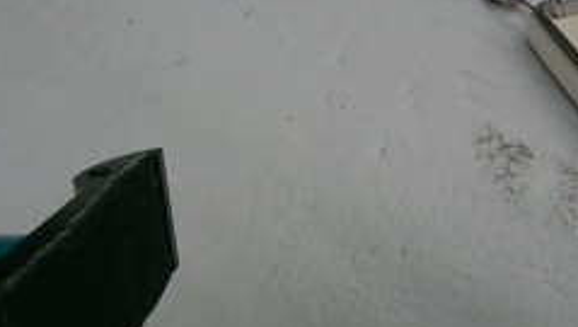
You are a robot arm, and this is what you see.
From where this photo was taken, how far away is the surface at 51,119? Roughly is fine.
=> Depth: 182 mm.
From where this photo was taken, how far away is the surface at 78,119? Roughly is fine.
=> Depth: 181 mm.
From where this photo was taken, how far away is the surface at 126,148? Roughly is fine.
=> Depth: 171 mm.
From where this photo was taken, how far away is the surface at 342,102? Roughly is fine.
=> Depth: 171 mm.
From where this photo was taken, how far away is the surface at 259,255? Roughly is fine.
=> Depth: 146 mm.
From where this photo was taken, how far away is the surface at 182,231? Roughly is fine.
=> Depth: 153 mm.
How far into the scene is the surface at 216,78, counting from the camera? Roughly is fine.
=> The surface at 216,78 sits about 184 mm away.
